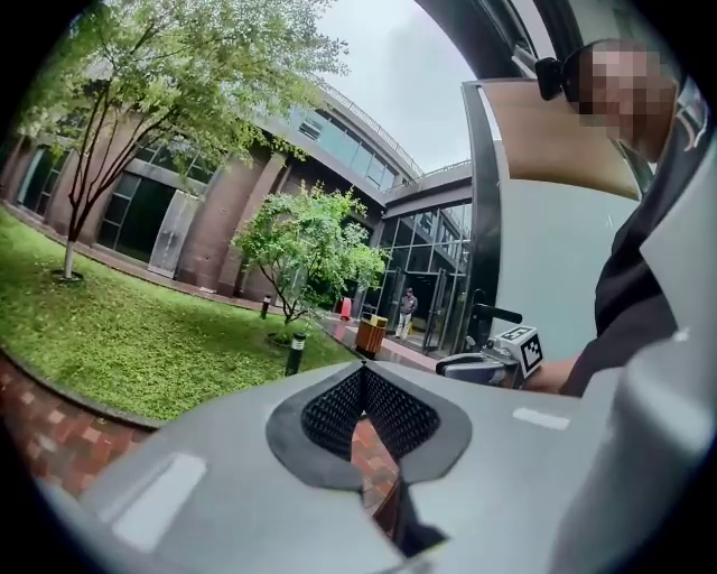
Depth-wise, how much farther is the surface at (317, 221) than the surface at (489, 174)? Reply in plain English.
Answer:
Taking the surface at (489, 174) as the reference, the surface at (317, 221) is farther away by 1.81 meters.
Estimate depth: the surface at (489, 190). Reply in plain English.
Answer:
The distance between the lens and the surface at (489, 190) is 0.43 meters.
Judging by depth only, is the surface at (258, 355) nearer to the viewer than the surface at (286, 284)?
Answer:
yep
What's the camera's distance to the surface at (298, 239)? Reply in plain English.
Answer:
Looking through the camera, the surface at (298, 239) is about 2.31 meters away.
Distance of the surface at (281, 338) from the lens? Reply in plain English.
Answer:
The estimated depth of the surface at (281, 338) from the camera is 2.54 meters.
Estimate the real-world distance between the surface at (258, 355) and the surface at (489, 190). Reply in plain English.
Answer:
The distance from the surface at (258, 355) to the surface at (489, 190) is 2.51 meters.
